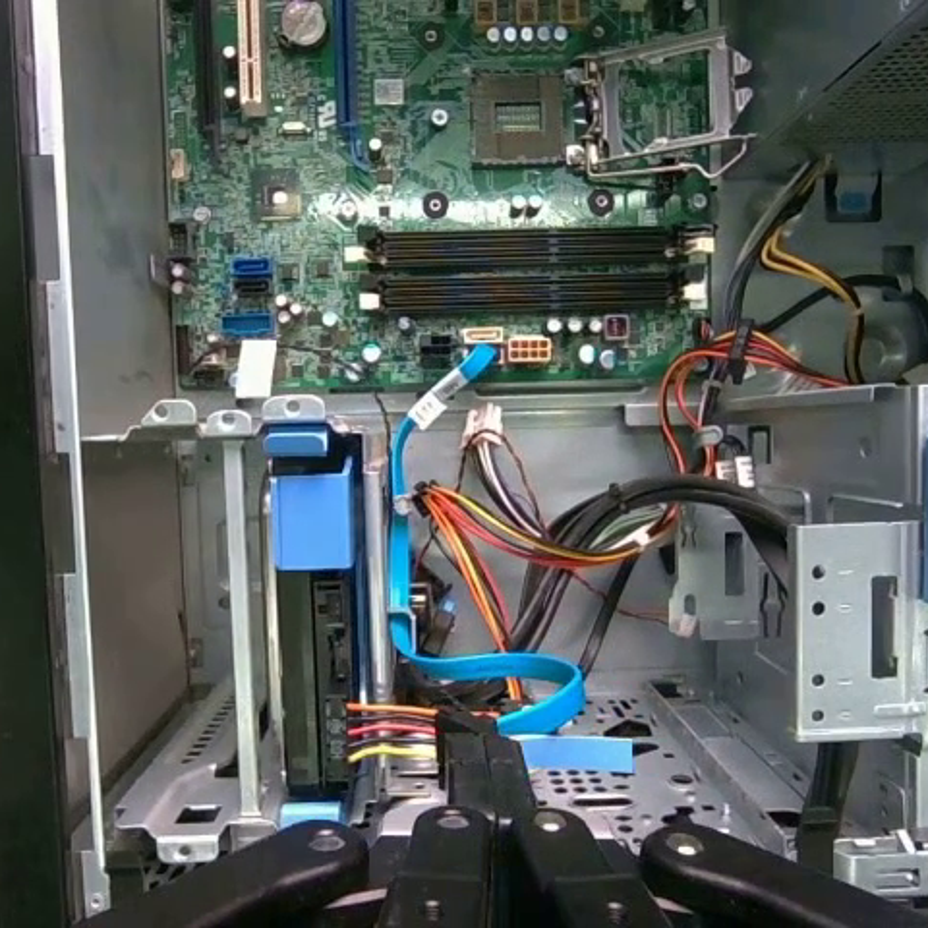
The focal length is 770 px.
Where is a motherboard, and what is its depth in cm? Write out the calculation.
Location: (389, 207)
Opposite edges: (171, 195), (710, 195)
Size in pixels = 710 - 171 = 539 px
Physical size ≈ 24.7 cm
Distance = focal length * physical size / size in pixels = 770 * 24.7 / 539 = 35.3 cm
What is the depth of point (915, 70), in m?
0.25
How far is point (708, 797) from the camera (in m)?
0.27
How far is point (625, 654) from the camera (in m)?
0.38
